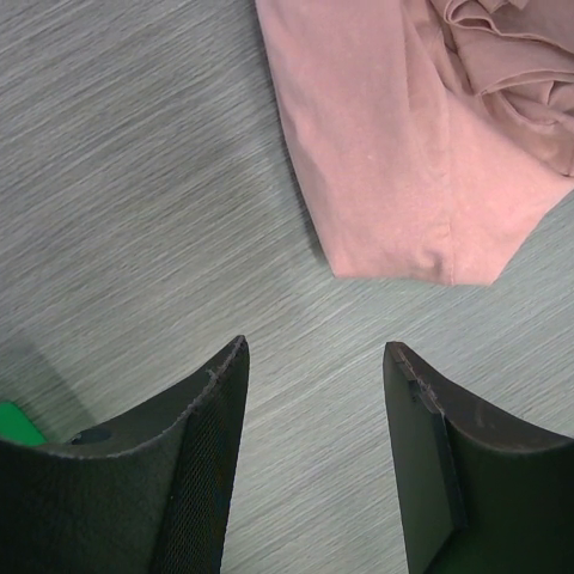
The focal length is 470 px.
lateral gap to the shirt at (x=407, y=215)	4.6 cm to the right
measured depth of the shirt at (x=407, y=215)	25.5 cm
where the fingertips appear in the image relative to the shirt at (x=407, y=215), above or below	below
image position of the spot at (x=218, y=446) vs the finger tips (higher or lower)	lower
